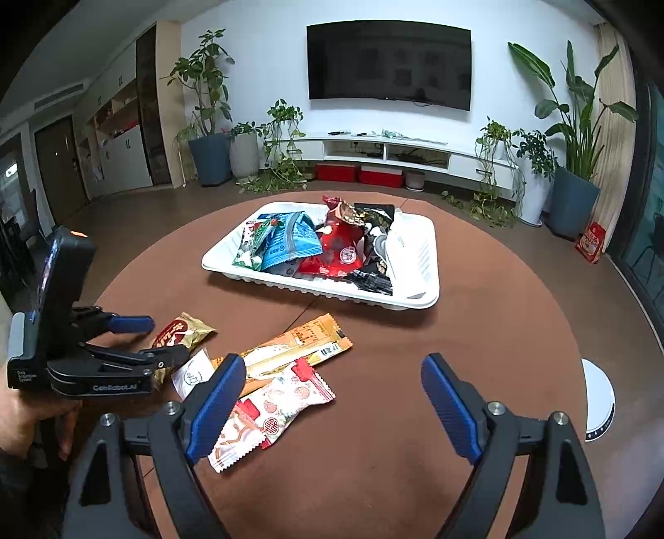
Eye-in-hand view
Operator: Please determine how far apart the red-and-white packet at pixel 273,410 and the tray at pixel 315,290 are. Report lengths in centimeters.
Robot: 13.1 cm
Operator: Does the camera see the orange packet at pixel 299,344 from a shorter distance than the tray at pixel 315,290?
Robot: yes
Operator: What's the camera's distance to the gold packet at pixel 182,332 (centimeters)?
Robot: 21.3 cm
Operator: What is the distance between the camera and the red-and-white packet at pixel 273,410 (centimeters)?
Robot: 17.1 cm
